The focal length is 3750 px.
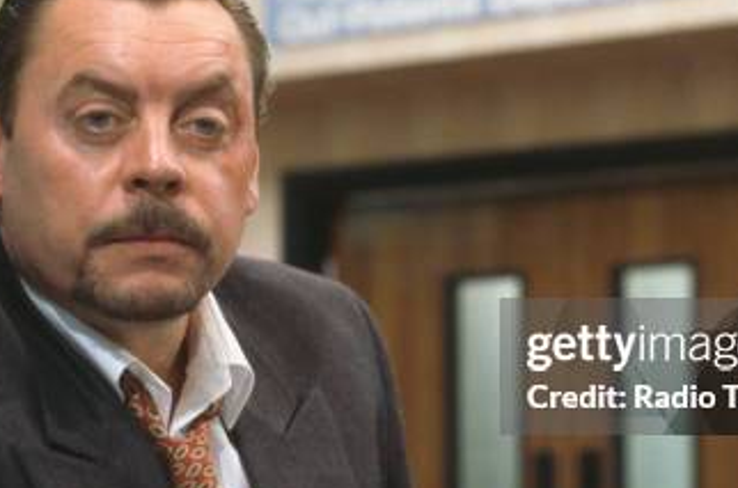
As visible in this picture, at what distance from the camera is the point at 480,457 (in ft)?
32.0

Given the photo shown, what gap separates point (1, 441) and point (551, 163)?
23.2 feet

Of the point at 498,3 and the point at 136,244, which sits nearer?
the point at 136,244

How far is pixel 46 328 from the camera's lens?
246 cm

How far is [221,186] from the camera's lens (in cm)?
238

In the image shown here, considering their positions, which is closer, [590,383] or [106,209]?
[106,209]

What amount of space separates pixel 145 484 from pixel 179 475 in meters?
0.04

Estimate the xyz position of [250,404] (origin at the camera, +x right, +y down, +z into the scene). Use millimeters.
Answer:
(-83, 113, 2642)

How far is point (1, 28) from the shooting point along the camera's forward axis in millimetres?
2459

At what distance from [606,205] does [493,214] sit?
1.34 feet

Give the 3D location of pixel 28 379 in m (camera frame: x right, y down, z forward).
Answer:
(-0.22, 0.09, 2.41)

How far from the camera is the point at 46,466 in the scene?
2.34 meters

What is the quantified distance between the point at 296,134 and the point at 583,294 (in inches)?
41.7

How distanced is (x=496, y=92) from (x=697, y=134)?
69 cm

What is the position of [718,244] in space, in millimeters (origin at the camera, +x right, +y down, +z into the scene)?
(857, 0, 9190)

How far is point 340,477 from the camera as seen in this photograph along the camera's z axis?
8.76 feet

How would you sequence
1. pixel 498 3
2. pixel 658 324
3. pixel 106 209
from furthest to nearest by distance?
1. pixel 498 3
2. pixel 658 324
3. pixel 106 209

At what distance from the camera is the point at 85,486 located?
2353 millimetres

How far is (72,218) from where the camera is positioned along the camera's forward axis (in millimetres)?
2382

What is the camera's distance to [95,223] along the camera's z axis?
2360mm

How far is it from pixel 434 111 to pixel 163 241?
727 centimetres

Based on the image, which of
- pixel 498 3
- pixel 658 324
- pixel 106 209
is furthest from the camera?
pixel 498 3
